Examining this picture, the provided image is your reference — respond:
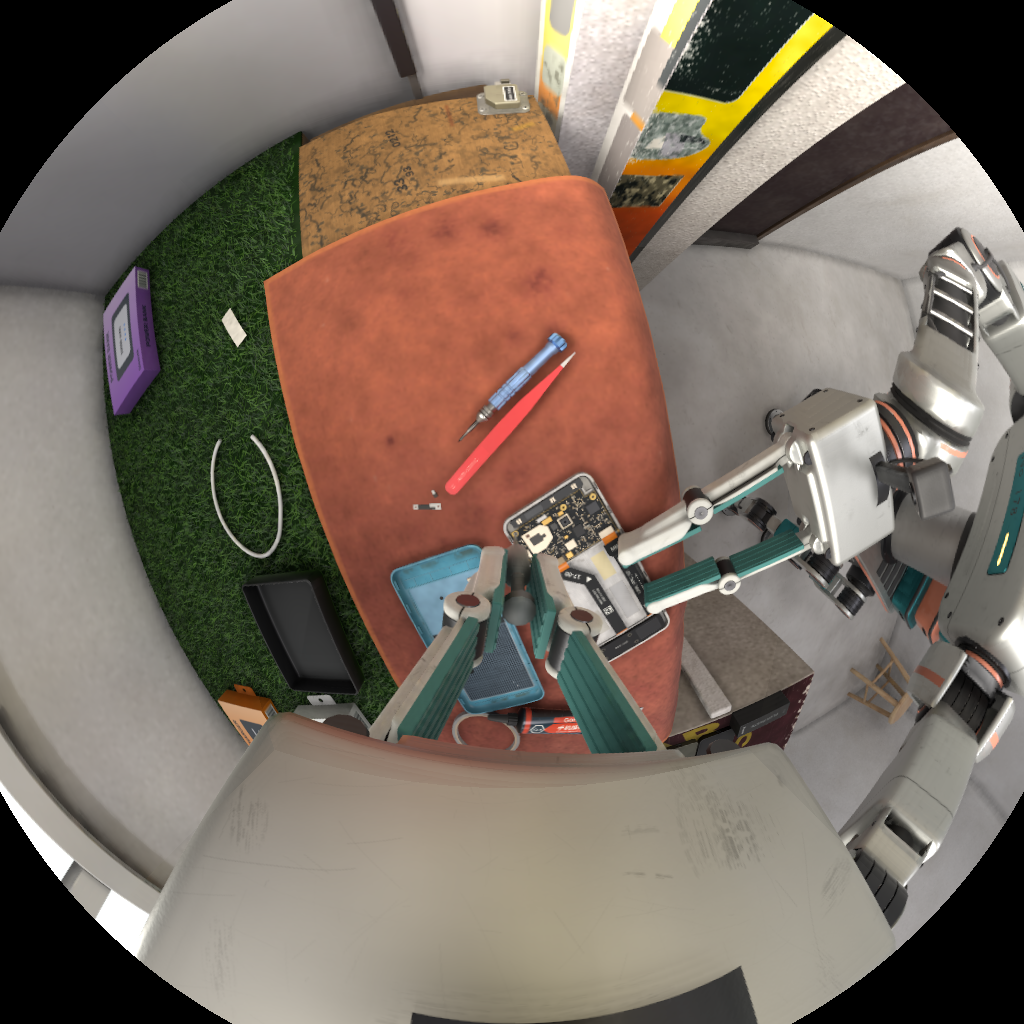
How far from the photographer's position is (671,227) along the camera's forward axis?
0.367 m

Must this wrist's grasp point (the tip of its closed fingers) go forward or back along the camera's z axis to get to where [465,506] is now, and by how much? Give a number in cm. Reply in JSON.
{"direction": "forward", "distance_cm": 7.3}

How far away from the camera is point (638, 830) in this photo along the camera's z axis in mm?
32

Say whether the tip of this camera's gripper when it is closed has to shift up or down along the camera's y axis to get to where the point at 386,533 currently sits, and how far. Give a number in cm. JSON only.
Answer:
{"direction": "up", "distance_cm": 2.0}

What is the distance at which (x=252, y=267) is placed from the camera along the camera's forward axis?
0.193m

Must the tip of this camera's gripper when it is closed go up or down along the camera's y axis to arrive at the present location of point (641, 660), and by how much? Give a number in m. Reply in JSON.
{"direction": "down", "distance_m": 0.095}

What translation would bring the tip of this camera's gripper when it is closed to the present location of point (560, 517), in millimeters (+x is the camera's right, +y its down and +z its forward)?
(30, -32, 69)

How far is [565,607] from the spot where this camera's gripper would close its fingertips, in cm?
4.1

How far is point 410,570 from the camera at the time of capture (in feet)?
0.832

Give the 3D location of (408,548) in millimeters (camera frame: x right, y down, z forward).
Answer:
(-76, 27, 250)

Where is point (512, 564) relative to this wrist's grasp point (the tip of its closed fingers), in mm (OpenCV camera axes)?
(-2, -10, 7)

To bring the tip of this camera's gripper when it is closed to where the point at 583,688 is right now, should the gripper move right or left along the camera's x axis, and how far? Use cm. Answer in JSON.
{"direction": "right", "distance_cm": 2.0}

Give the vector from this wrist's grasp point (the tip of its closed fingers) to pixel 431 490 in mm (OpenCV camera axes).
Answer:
(-58, -51, 70)

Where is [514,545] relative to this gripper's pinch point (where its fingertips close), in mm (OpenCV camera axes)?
(-1, -17, 32)

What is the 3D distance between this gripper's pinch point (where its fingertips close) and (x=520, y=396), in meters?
0.124

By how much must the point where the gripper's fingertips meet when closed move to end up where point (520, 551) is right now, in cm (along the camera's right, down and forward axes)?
(0.2, -1.4, 2.4)

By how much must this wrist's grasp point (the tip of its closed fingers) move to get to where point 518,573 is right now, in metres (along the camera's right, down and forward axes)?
(0.001, -0.006, 0.001)

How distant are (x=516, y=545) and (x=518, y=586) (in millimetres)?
44
